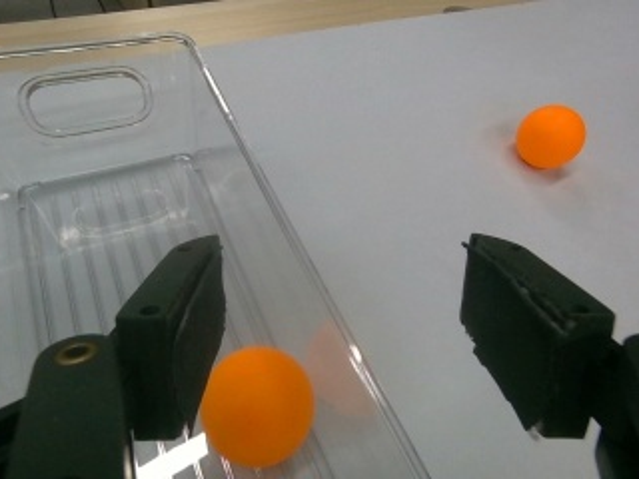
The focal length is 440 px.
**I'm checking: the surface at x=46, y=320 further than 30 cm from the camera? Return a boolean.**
False

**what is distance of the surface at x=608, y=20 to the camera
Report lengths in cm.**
Roughly 45.7 cm

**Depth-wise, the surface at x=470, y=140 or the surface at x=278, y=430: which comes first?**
The surface at x=278, y=430

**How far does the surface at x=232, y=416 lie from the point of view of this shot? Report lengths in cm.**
Roughly 14.6 cm

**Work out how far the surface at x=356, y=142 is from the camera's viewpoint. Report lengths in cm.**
Roughly 28.1 cm

